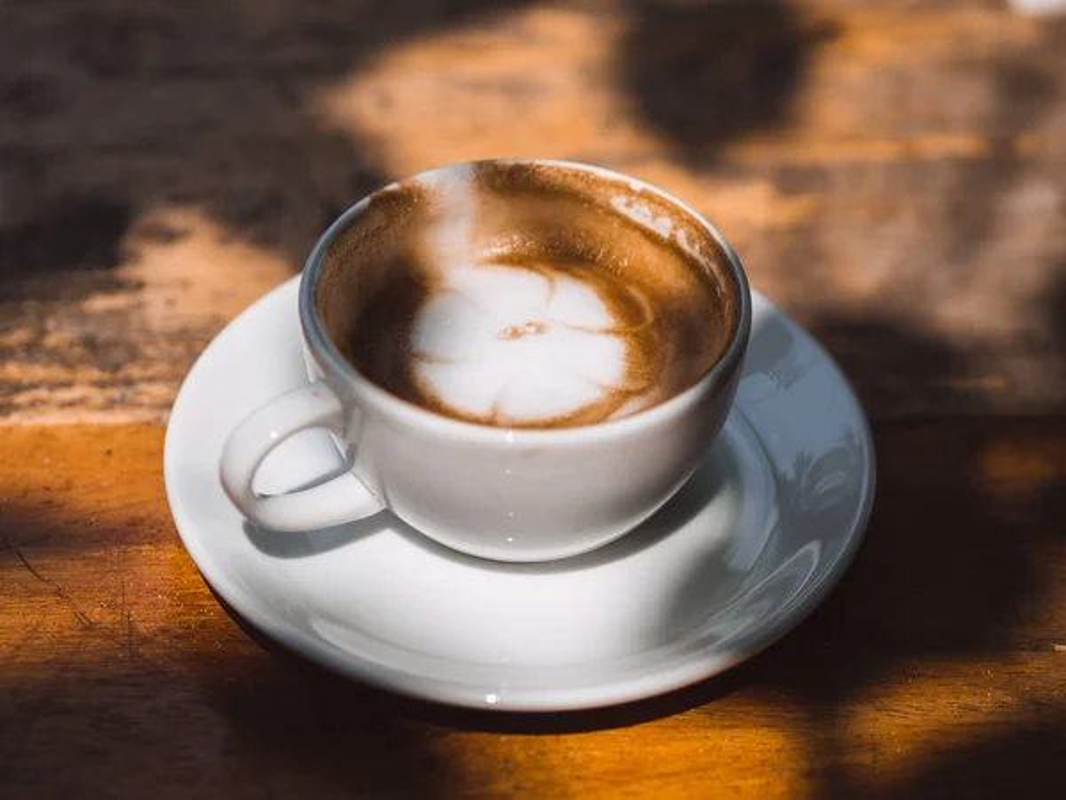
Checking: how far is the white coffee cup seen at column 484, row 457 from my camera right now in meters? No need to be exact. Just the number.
0.37
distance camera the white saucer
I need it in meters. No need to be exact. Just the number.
0.39
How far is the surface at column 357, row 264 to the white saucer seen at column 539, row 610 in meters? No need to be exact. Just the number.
0.09
